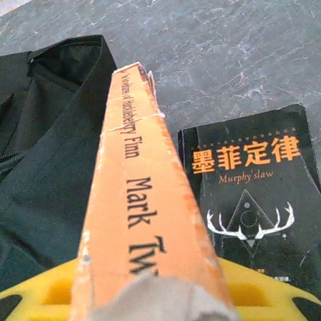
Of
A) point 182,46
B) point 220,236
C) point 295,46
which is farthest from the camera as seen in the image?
point 182,46

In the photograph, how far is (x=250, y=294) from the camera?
0.218ft

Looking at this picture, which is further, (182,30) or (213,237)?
(182,30)

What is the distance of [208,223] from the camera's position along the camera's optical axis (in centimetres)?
32.8

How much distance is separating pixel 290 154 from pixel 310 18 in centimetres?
18.6

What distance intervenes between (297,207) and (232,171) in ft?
0.245

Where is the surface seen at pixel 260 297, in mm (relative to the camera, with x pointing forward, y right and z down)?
(65, 22, 30)

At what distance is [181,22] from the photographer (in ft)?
1.463

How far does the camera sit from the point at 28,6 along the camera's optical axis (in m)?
0.627

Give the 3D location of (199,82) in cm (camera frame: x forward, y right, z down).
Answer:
(40.3, 5.2, -10.6)

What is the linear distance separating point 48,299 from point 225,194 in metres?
0.283

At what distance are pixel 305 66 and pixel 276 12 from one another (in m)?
0.092

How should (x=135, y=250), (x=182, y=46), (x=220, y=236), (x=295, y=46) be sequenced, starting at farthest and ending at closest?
(x=182, y=46)
(x=295, y=46)
(x=220, y=236)
(x=135, y=250)

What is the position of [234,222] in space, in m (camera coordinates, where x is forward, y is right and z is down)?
(0.318, 0.078, 0.065)

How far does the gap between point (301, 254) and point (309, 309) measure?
252mm

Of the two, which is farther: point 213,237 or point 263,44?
point 263,44

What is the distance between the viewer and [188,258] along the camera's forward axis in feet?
0.191

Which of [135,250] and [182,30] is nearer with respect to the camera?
[135,250]

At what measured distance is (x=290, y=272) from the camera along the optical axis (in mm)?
284

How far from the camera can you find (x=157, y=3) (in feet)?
1.567

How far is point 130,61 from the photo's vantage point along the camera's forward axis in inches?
18.21

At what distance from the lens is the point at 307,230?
0.289m

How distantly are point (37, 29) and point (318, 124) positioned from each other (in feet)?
1.783
